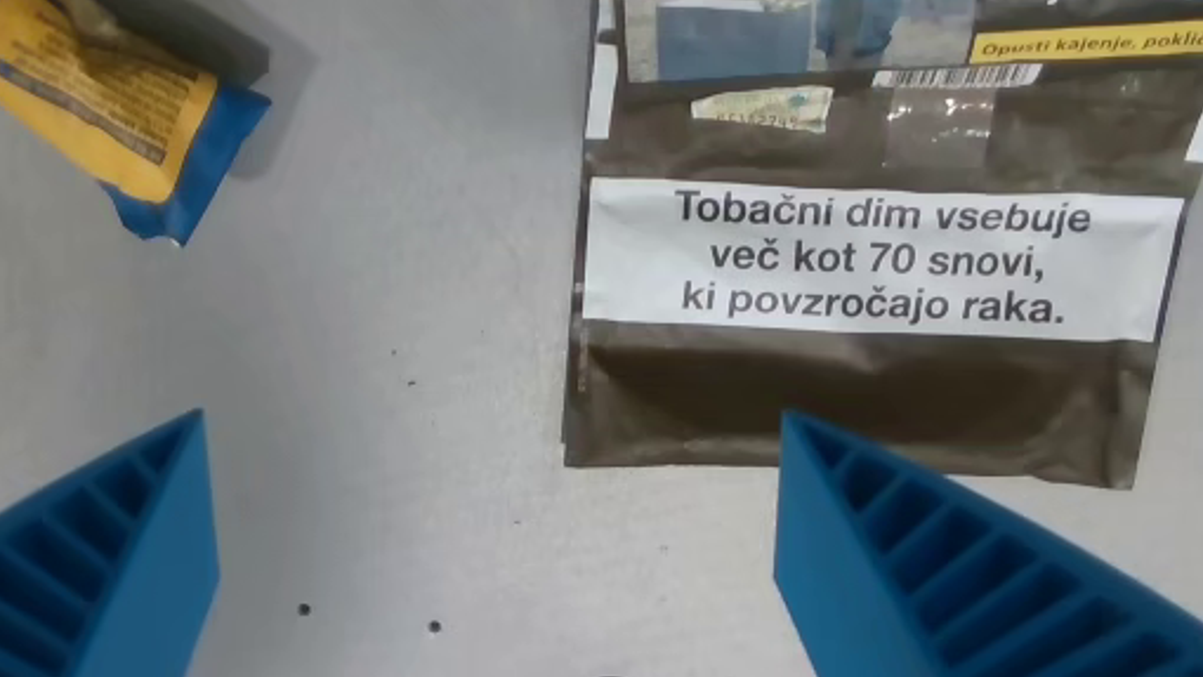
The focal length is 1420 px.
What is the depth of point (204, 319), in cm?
35.2
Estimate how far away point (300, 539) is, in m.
0.378
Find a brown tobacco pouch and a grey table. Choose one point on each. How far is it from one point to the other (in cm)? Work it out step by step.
Brown tobacco pouch: pixel (873, 178), depth ≈ 33.4 cm
Grey table: pixel (425, 319), depth ≈ 35.3 cm
Gap across the image ≈ 11.0 cm
Depth gap = 35.3 − 33.4 = 1.9 cm
Straight-line distance = √(gap across the image² + depth gap²) = √(11.0² + 1.9²) = 11.2 cm
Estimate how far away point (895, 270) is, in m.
0.344
